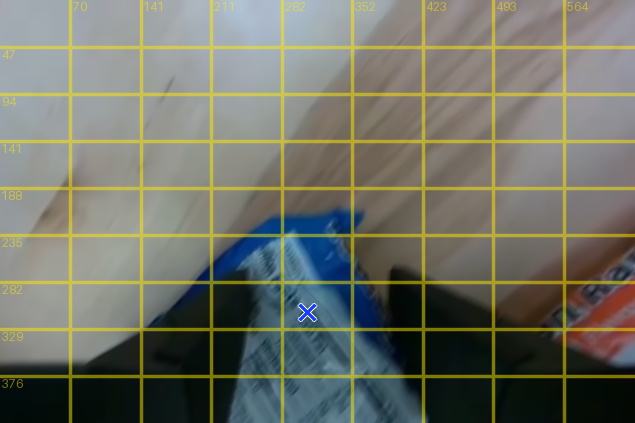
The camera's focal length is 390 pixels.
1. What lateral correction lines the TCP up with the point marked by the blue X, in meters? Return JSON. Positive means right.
{"right_m": -0.004}
